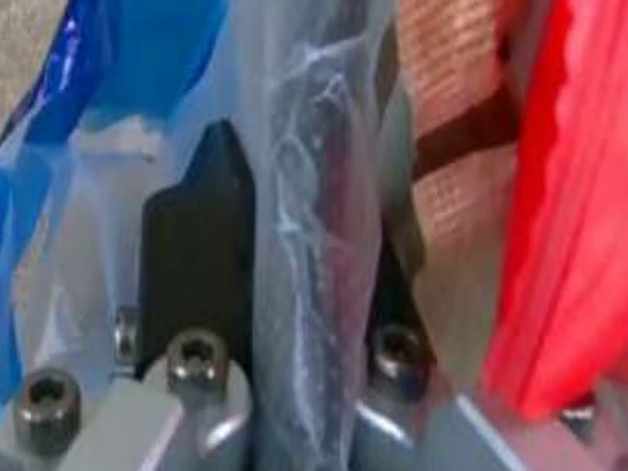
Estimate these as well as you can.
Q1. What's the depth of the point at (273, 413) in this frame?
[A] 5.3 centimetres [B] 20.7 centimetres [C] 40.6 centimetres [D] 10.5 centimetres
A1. D

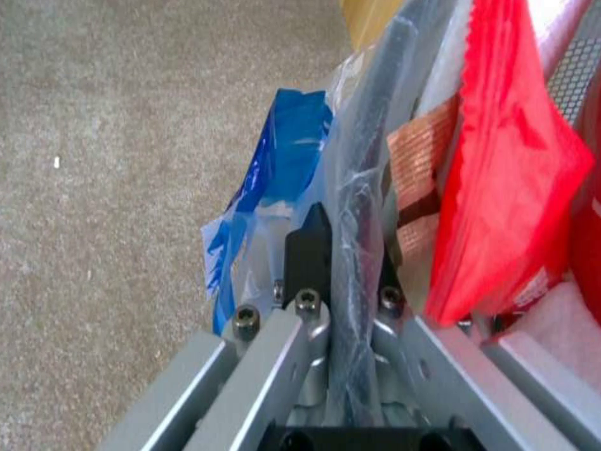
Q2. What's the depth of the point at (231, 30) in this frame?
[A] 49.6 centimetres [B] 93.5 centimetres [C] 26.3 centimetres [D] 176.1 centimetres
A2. A

